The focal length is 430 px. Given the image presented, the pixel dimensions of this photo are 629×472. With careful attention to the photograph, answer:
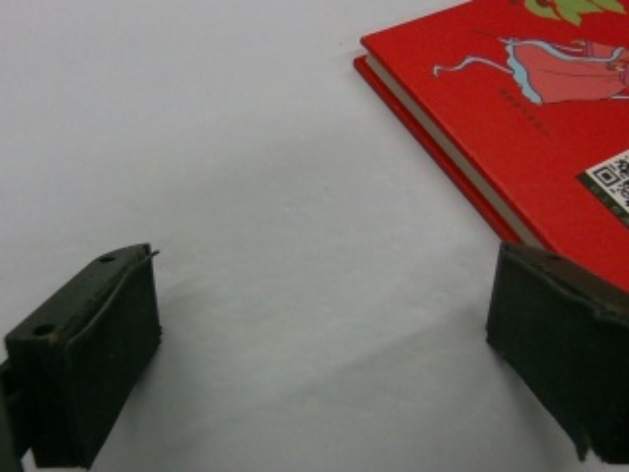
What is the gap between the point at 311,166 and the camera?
124 mm

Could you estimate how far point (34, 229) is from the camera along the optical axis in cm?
10.9

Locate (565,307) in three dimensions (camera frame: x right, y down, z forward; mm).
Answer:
(38, 11, 66)

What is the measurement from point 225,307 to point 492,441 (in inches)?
2.60

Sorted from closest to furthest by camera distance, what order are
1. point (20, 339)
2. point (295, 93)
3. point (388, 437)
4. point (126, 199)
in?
point (20, 339), point (388, 437), point (126, 199), point (295, 93)

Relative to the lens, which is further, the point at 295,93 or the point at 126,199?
the point at 295,93

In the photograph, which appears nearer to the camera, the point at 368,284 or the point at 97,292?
the point at 97,292

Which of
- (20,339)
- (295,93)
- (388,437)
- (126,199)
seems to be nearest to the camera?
(20,339)

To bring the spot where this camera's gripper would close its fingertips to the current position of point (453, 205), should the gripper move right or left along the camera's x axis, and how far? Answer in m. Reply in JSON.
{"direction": "right", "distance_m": 0.034}

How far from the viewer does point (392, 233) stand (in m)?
0.115

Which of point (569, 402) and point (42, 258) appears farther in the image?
point (42, 258)

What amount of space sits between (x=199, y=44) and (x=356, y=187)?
3.11 inches

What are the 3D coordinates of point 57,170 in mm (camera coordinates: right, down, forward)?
(-74, -19, 118)

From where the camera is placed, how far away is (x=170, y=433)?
0.291ft

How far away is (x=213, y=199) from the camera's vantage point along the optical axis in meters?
0.117

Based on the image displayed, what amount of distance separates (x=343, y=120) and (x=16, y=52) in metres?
0.115

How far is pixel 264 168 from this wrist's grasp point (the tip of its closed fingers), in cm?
3.4

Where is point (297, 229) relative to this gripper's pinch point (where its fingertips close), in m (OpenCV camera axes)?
(-0.008, -0.008, 0.001)

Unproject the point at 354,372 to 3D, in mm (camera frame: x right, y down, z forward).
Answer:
(9, 31, 98)

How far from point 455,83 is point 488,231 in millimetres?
45

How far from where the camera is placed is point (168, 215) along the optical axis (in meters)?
0.114

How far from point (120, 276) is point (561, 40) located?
146 millimetres

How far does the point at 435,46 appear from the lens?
5.28 inches

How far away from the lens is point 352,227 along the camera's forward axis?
4.55 inches

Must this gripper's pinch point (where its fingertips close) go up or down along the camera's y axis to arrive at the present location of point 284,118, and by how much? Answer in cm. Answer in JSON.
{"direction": "up", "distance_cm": 4.3}

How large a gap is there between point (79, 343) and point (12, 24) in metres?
0.148

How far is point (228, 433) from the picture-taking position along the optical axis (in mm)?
90
